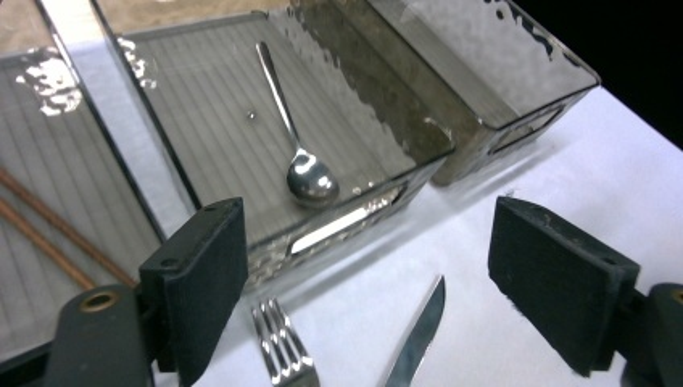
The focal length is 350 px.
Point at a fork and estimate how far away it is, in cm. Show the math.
Position in the image: (290, 366)
Endpoints: (263, 352), (300, 340)
Size in pixels = sqrt((300 - 263)**2 + (352 - 340)**2) = 39 px
True size ~ 2.2 cm
Distance from the camera = focal length * true size / size in pixels = 350 * 2.2 / 39 = 19.7 cm
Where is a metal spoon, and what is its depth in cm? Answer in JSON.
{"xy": [311, 181], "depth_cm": 24.9}
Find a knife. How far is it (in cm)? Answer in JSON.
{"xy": [422, 331], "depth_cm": 22.8}
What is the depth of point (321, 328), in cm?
21.7
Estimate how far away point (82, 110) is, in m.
0.26
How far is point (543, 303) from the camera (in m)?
0.08
